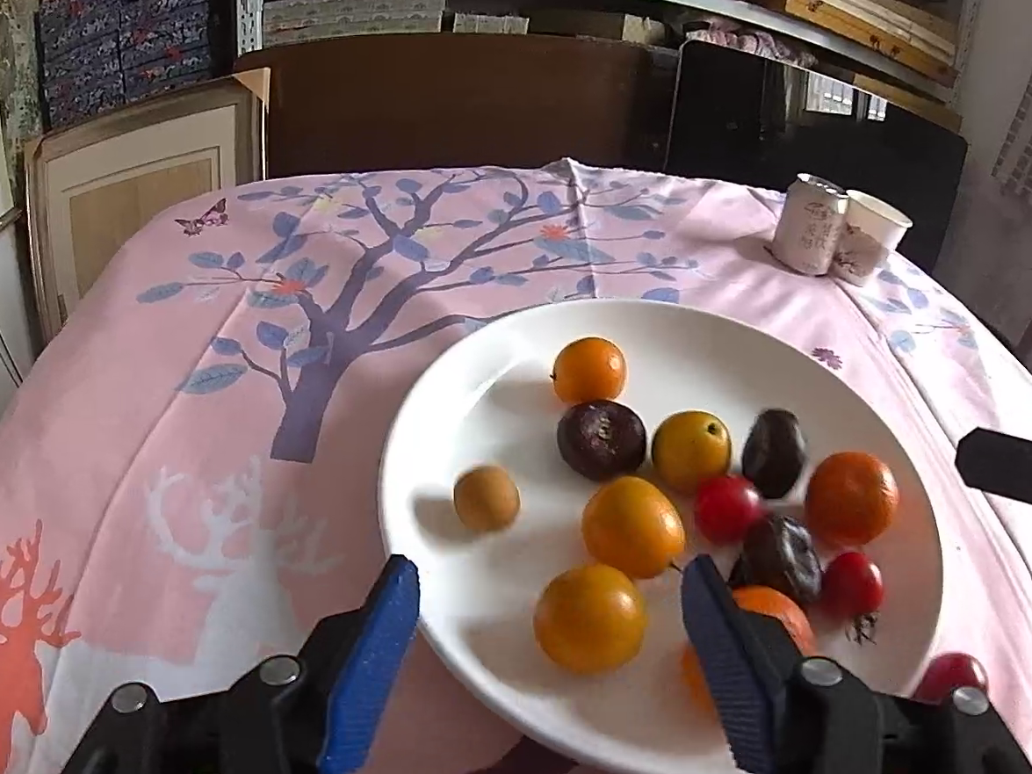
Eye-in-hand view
### Is it true that the dark round fruit at 774,453 is anywhere but the left half of the image?
yes

### To set a cup at the far left of the pair in the image, next to which object should it go, the dark round fruit at 774,453 or the small tan fruit at 485,497?
the small tan fruit

